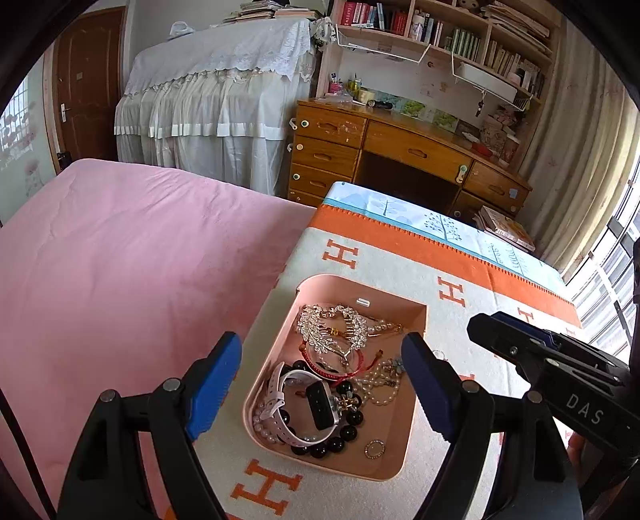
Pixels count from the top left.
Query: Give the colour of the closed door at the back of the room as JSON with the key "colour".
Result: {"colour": "brown"}
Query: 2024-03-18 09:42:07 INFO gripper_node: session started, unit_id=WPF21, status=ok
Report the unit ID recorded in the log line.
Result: Unit ID WPF21
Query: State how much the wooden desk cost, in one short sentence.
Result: I can't tell the desk's price from a photo.
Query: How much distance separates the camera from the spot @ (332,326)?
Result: approximately 25.5 cm
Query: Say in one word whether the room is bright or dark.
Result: Bright
